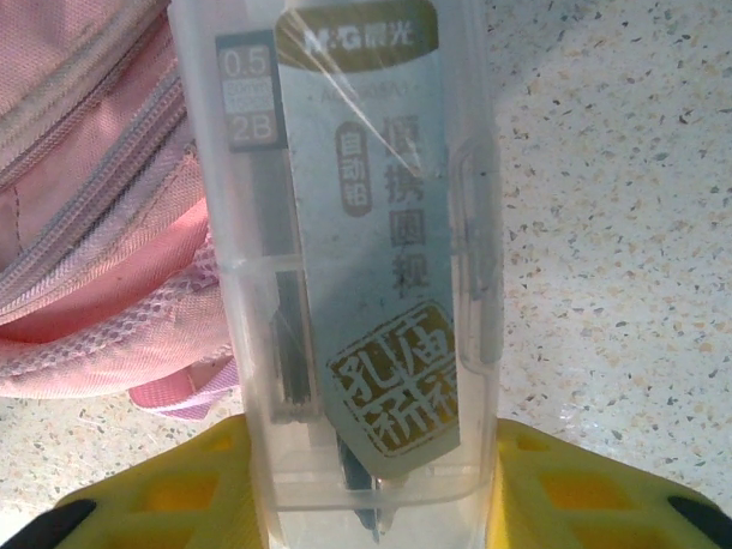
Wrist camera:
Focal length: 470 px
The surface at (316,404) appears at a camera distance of 7.7 cm.
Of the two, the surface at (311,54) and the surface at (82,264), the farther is the surface at (82,264).
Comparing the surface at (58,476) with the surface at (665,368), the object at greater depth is the surface at (58,476).
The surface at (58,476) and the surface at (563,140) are 27.3 cm apart.
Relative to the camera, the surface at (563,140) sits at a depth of 15.9 cm.
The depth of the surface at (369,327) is 7.2 cm.
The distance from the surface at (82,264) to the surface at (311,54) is 9.3 cm.
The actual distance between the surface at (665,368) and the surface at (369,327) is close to 14.6 cm.
